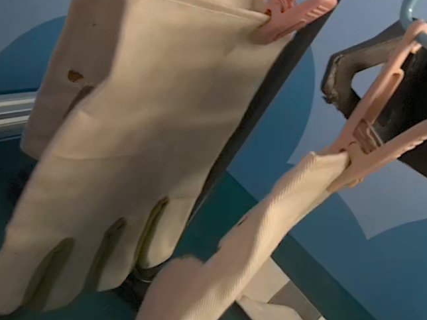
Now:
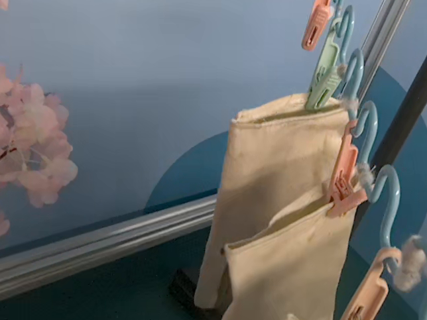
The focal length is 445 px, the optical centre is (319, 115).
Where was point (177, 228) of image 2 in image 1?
[20, 119]
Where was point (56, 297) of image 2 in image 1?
out of view
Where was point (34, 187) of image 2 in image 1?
out of view
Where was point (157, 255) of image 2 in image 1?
out of view
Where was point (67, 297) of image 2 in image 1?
out of view
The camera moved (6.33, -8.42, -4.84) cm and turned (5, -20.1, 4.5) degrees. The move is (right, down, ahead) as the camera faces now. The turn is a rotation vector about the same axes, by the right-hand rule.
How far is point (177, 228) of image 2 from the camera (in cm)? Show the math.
Match in image 1: (20, 119)
Lens distortion: small, but non-square pixels can throw off triangulation
Depth by eye: about 71.0 cm
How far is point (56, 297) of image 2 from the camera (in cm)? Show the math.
Match in image 1: out of view, so can't triangulate
Depth by eye: about 58.6 cm
